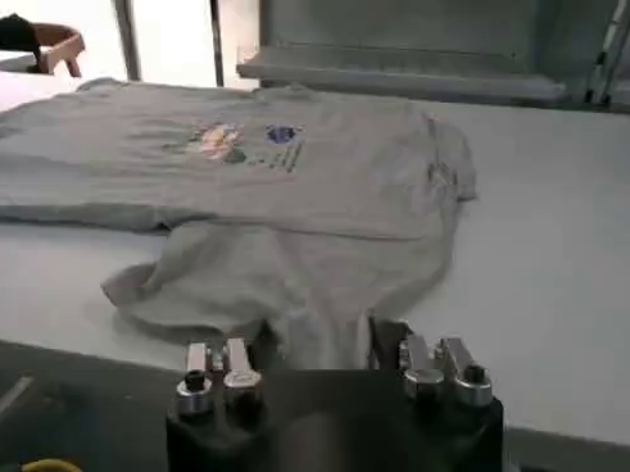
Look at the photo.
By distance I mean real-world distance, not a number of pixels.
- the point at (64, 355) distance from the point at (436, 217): 27.7 centimeters.
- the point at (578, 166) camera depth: 46.8 centimeters.
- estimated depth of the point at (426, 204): 36.9 centimeters.
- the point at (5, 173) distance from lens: 39.8 centimeters.
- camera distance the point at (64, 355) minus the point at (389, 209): -14.2 centimeters.
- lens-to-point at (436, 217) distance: 35.0 centimeters.
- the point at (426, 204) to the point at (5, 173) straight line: 39.3 centimeters.
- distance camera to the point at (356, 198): 37.9 centimeters.
